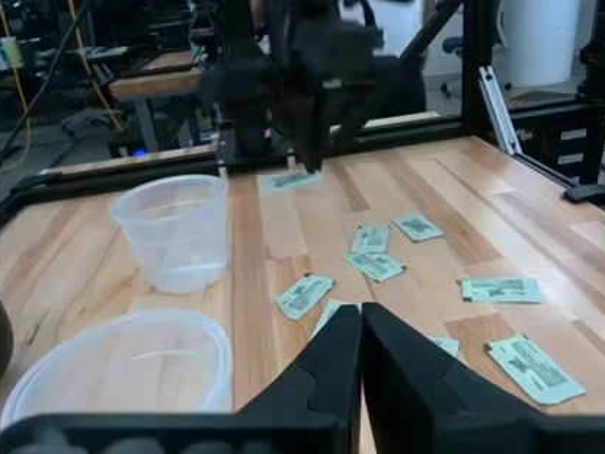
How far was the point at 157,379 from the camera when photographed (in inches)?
13.69

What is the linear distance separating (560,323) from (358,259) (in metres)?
0.191

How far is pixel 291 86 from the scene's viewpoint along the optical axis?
0.411 metres

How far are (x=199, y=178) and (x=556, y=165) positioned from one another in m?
0.644

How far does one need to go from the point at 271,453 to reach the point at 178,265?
1.364ft

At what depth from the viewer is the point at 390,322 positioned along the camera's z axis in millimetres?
92

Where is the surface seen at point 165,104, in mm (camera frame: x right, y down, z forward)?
(-587, -525, 2057)

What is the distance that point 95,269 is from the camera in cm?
51.7

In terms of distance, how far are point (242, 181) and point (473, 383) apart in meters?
0.668

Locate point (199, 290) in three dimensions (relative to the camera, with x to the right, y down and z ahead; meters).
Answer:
(-0.098, 0.061, 0.452)

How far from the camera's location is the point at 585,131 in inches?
31.26

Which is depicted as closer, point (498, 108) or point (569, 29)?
point (498, 108)

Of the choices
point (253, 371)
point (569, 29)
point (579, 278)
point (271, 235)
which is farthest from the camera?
point (569, 29)

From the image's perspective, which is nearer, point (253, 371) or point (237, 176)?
point (253, 371)

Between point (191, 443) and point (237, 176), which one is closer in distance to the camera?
point (191, 443)

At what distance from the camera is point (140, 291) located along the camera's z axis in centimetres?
46.7

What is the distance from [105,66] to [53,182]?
10.336 ft

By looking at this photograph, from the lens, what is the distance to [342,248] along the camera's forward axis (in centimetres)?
49.1

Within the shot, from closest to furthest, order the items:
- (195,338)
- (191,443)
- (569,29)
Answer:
(191,443)
(195,338)
(569,29)

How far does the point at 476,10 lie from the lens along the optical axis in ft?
2.290

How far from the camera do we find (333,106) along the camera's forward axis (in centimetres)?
43.2

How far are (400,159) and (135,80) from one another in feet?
4.991

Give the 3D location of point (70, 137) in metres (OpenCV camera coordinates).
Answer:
(-1.849, -0.712, 3.840)
